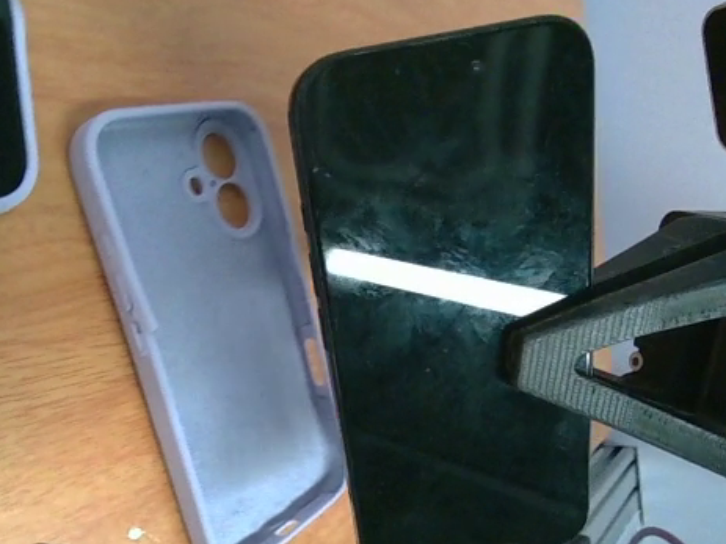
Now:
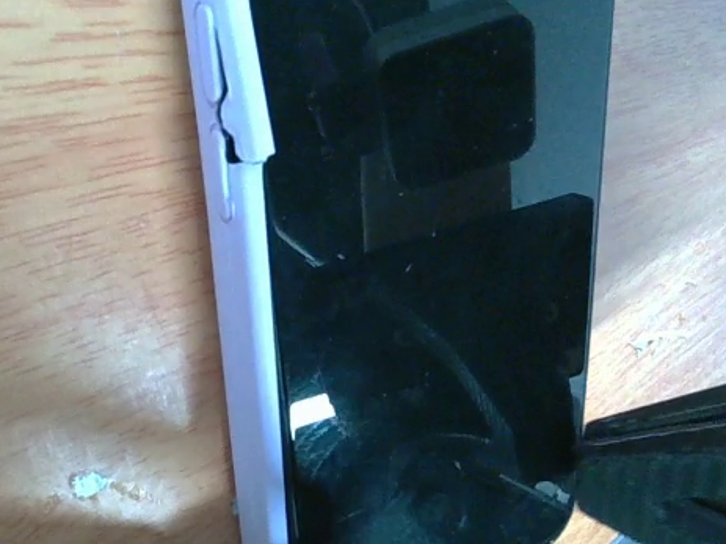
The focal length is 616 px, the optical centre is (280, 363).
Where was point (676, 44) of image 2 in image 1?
hidden
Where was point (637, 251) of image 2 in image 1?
hidden
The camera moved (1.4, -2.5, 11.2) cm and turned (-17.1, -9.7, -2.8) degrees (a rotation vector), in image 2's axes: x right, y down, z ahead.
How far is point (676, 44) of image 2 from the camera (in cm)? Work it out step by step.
In image 1: hidden, so can't triangulate
Estimated depth ~ 16.8 cm
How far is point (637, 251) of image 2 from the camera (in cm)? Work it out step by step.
In image 1: hidden, so can't triangulate
Estimated depth ~ 18.1 cm
